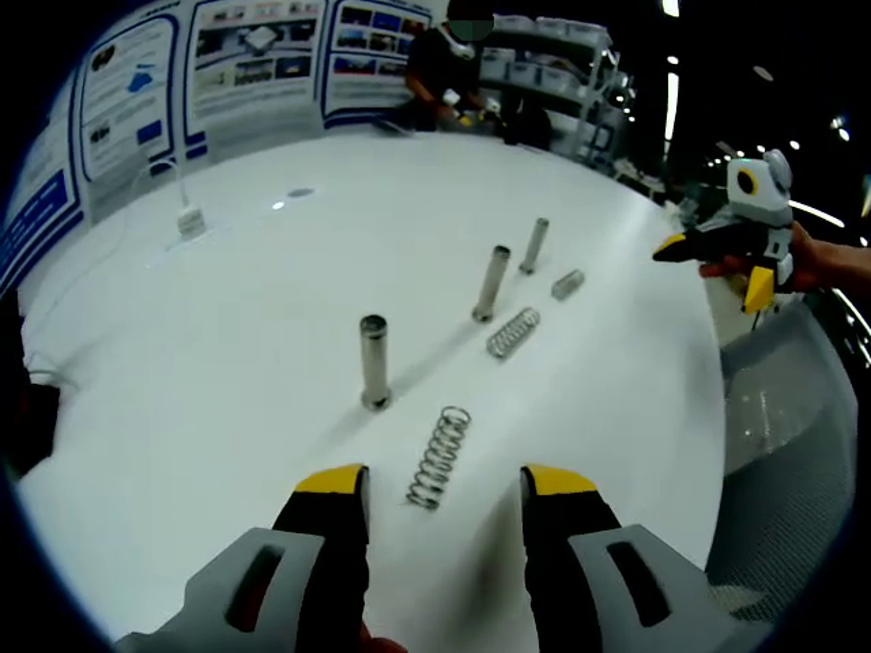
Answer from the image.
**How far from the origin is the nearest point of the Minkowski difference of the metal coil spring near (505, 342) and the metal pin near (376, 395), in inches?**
Around 2.7 inches

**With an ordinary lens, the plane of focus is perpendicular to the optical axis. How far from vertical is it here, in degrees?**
Around 44 deg

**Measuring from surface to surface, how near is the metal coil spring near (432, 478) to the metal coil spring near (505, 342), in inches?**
Around 1.9 inches

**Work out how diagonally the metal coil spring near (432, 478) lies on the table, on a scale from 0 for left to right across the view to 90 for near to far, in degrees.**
Around 70 deg

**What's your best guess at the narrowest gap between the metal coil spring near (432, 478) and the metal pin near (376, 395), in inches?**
Around 1.1 inches

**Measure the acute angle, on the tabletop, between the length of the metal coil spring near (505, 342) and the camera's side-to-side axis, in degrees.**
Around 47 deg

